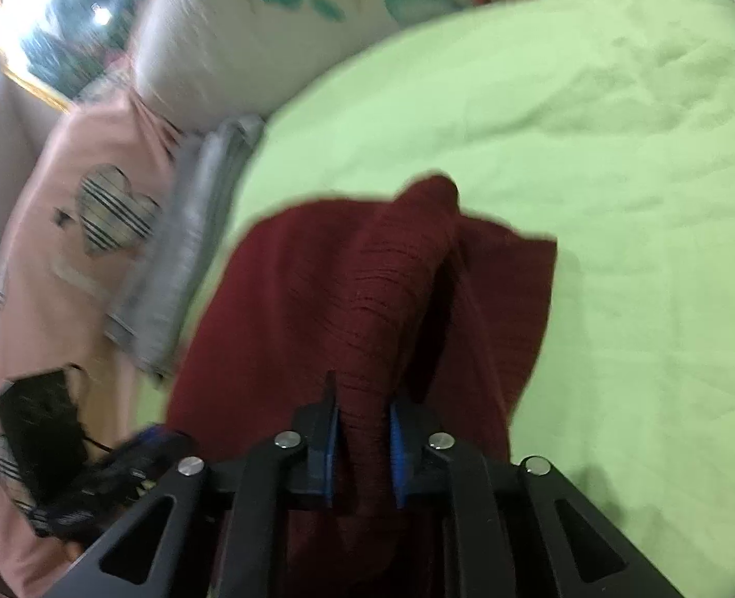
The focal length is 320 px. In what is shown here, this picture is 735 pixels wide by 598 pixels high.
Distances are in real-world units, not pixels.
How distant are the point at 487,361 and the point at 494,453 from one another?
0.125ft

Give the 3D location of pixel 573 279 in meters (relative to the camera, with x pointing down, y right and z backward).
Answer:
(-0.010, 0.106, -0.138)

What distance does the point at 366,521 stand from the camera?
89 millimetres

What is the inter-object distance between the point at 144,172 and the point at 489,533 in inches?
30.80

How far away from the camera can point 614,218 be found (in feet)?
0.427

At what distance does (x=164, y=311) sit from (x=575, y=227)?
0.519 meters

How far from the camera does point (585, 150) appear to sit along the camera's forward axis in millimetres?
151

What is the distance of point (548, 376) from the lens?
5.12 inches

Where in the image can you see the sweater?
(366, 277)

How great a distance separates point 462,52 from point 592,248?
23.2cm

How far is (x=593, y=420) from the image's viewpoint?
10.8 cm

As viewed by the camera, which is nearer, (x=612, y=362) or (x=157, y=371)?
(x=612, y=362)

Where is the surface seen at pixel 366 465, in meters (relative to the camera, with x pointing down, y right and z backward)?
(0.052, 0.000, -0.091)

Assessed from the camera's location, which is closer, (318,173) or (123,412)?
(318,173)

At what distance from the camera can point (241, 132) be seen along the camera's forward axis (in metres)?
0.457

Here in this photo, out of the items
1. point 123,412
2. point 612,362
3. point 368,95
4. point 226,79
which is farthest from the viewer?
point 123,412

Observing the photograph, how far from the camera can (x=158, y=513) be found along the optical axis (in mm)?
48

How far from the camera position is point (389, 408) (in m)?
0.096
